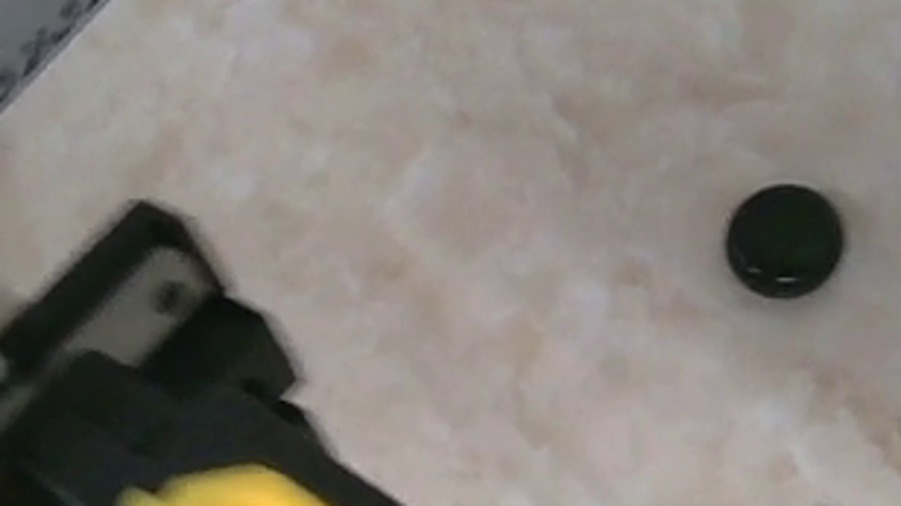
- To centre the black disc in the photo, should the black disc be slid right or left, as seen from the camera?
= left
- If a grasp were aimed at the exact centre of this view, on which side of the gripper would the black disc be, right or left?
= right
